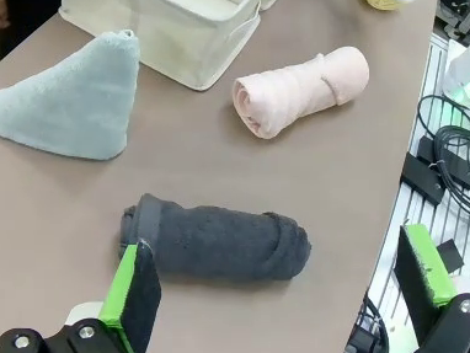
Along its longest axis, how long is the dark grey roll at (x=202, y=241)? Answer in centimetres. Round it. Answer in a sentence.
Physically, the dark grey roll at (x=202, y=241) is about 21 cm in length.
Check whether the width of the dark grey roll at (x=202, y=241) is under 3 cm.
no
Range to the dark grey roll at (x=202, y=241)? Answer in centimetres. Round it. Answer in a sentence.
Seen from the camera, the dark grey roll at (x=202, y=241) lies at a depth of 44 cm.
